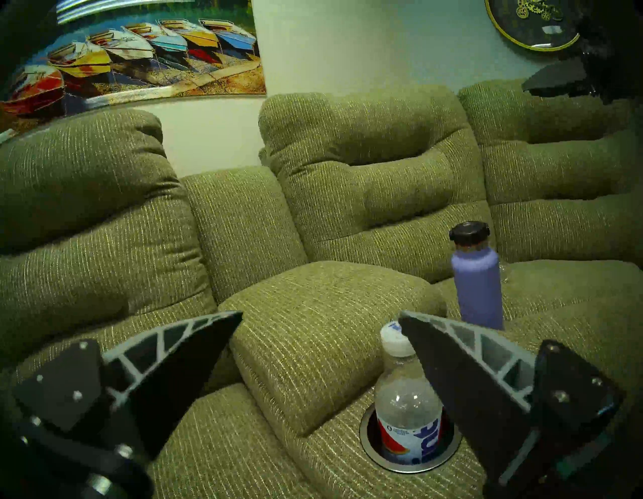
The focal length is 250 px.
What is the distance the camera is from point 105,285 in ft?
1.289

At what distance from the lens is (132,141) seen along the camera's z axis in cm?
45.4

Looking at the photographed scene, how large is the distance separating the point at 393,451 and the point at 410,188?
2.191 feet

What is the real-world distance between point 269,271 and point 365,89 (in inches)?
47.23

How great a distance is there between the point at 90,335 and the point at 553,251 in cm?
121.8

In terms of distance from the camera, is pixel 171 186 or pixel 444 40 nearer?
pixel 171 186

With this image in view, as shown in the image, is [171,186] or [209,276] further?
[209,276]

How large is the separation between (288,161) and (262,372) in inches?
22.88

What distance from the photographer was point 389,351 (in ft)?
0.679

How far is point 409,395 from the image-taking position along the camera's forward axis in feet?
0.669

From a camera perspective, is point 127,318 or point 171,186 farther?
point 171,186

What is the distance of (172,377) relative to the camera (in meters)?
0.069

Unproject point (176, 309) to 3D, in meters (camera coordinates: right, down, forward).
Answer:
(-0.274, 0.119, 0.445)

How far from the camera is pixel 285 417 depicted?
265 millimetres

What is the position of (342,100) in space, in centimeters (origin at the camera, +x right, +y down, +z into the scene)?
(7.1, -44.9, 71.2)

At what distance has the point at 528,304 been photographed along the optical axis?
46.0 centimetres

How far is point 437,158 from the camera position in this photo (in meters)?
0.754
